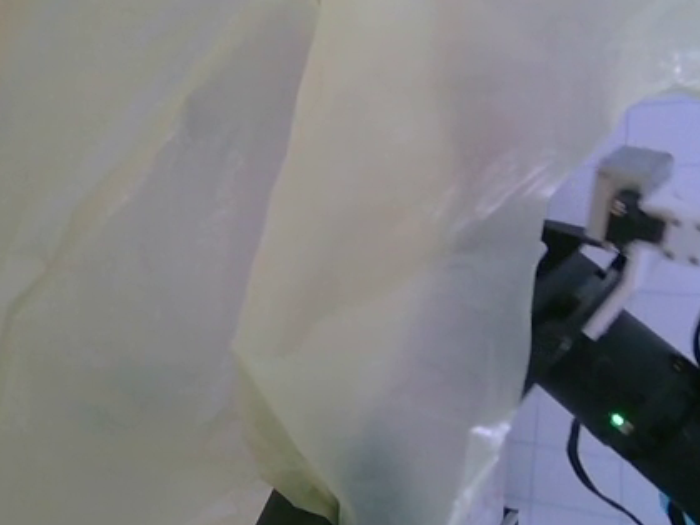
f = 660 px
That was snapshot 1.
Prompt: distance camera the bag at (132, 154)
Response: roughly 9.2 inches

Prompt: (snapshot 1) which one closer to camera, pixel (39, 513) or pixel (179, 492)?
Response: pixel (39, 513)

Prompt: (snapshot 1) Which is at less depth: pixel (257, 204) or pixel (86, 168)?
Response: pixel (86, 168)

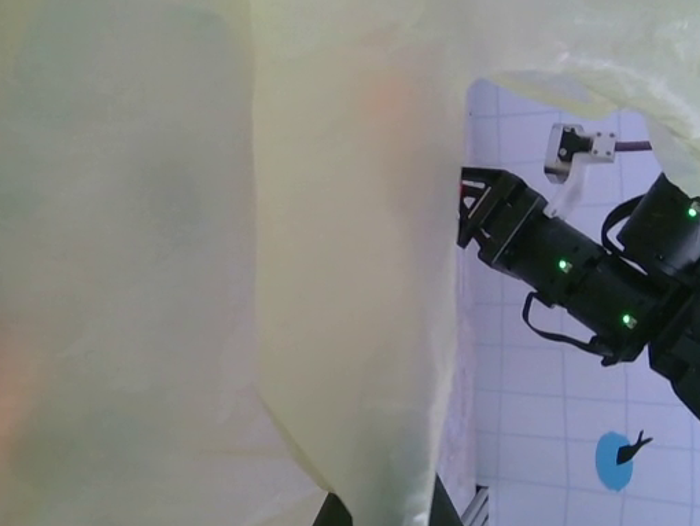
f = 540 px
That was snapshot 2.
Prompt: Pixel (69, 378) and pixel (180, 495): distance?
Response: roughly 3.3 inches

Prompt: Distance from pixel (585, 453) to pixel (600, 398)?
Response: roughly 3.3 inches

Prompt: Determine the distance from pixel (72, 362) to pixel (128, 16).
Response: roughly 5.8 inches

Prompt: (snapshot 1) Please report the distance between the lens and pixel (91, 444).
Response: roughly 9.1 inches

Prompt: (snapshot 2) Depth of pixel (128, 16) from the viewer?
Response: roughly 9.3 inches

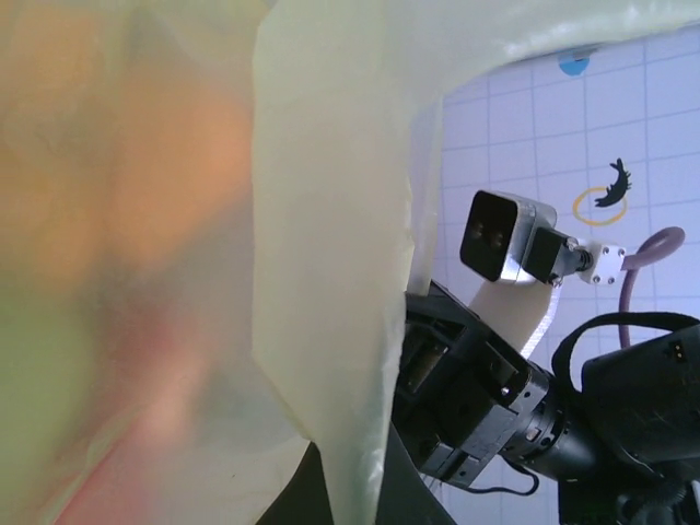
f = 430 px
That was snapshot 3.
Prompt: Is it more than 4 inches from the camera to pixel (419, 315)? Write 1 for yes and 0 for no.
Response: 1

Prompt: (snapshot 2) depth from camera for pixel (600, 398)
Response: roughly 29.2 inches

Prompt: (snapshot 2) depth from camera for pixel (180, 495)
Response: roughly 10.1 inches

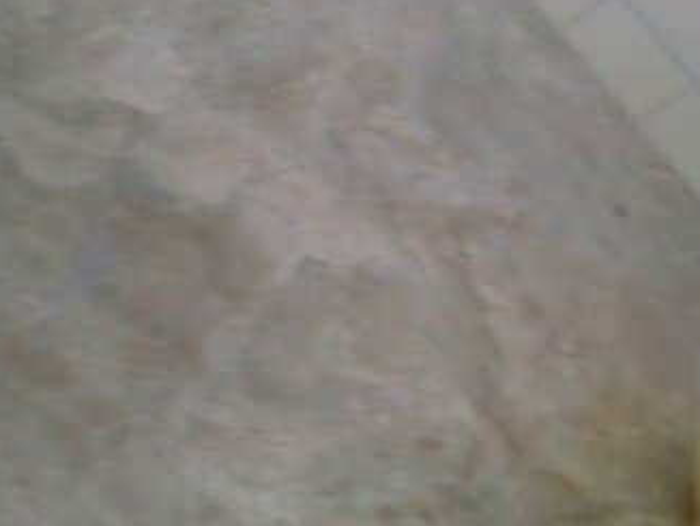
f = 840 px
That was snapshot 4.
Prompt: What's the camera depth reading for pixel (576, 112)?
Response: roughly 18.8 inches

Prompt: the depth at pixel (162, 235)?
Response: roughly 10.3 inches

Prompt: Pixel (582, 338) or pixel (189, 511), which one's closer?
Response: pixel (189, 511)

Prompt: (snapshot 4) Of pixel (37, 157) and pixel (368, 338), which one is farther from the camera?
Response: pixel (368, 338)

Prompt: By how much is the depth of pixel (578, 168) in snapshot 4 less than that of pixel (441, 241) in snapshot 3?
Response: 14.6 inches

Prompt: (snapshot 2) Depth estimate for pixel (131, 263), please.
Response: roughly 9.4 inches

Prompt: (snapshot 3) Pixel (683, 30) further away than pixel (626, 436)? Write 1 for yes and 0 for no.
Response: 1

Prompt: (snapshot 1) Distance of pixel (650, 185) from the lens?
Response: roughly 10.7 inches

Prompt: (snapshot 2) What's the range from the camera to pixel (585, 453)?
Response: roughly 29.6 inches

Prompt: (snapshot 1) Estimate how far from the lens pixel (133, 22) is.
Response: roughly 9.1 inches

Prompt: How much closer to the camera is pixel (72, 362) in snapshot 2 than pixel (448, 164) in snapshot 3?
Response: 24.0 inches

